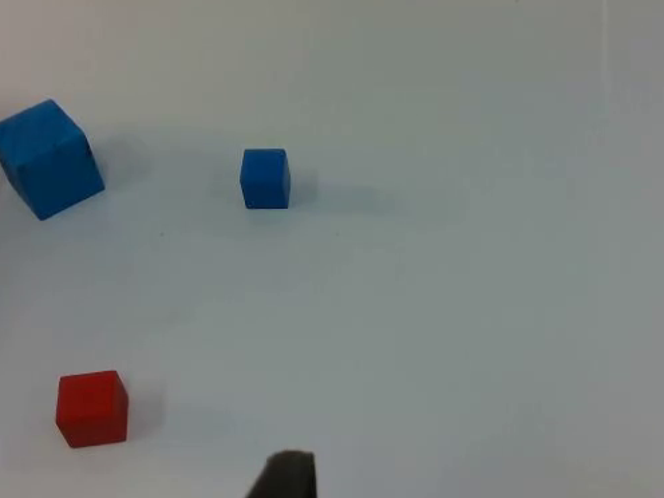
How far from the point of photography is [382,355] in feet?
1.548

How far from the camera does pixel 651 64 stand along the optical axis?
64.5 cm

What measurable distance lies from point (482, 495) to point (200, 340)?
0.187m

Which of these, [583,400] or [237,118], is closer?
[583,400]

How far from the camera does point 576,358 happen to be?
463 mm

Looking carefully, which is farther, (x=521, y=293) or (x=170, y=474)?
(x=521, y=293)

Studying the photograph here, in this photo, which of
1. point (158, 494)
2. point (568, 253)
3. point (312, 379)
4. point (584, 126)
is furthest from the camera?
point (584, 126)

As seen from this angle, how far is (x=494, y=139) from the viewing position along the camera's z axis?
0.596 meters

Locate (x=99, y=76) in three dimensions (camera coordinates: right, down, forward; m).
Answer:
(-0.186, -0.138, 0.672)

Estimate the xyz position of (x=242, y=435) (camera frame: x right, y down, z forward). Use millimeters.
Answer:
(-48, 102, 442)

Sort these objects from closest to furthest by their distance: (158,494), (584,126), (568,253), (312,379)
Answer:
1. (158,494)
2. (312,379)
3. (568,253)
4. (584,126)

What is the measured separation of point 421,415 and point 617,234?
7.40 inches

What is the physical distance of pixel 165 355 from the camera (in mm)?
481

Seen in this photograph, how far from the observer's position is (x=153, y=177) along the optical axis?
1.930ft

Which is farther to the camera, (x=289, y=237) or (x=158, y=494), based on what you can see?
(x=289, y=237)

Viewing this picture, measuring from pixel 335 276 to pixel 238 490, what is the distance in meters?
0.153

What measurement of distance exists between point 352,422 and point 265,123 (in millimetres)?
268

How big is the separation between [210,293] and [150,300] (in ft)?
0.122

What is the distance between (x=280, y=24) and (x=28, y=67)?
21.0cm

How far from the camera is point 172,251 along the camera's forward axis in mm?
538

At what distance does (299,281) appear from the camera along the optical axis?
1.687 feet

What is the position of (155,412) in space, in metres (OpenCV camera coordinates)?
(-0.098, 0.092, 0.455)

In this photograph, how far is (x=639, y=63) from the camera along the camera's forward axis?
648 millimetres
